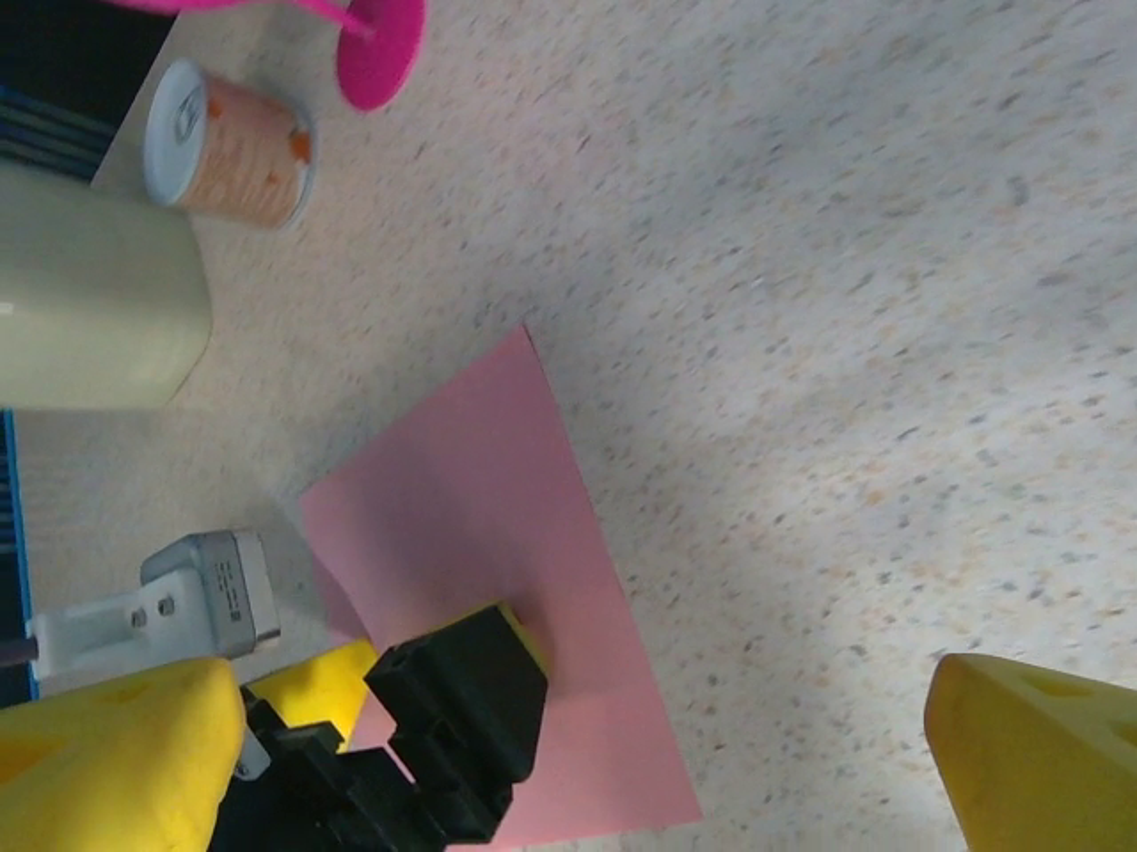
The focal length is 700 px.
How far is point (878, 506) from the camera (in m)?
0.200
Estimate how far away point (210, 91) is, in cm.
35.0
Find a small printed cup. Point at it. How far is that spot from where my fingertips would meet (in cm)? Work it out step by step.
Where the fingertips would meet: at (581, 691), depth ~ 9.3 cm
Small printed cup: at (226, 149), depth ~ 35.7 cm
Forward = object depth - fingertip depth = 35.7 - 9.3 = 26.4 cm
Right of the fingertips ~ -18.0 cm
Down from the fingertips ~ -18.1 cm
Total distance = sqrt(forward**2 + right**2 + down**2) = sqrt(26.4**2 + (-18.0)**2 + (-18.1)**2) = 36.7 cm
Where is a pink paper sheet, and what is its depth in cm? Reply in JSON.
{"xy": [459, 513], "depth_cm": 31.1}
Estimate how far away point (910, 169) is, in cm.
19.6
